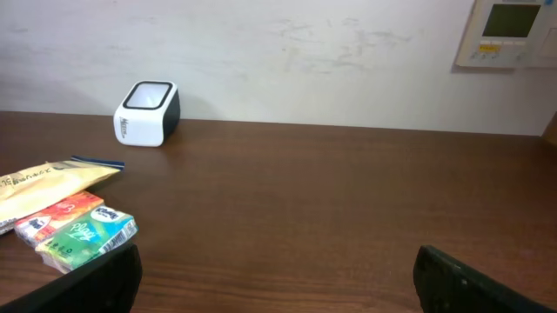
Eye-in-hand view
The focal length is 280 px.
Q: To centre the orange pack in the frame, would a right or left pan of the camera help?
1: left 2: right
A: 1: left
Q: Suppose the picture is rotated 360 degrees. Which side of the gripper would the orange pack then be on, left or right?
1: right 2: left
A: 2: left
